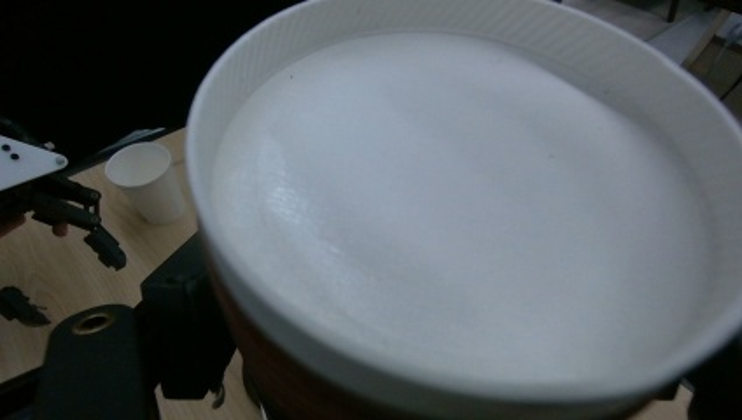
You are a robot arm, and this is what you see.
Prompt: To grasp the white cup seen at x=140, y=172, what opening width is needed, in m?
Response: About 0.065 m

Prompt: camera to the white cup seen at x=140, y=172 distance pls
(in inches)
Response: About 19.4 in

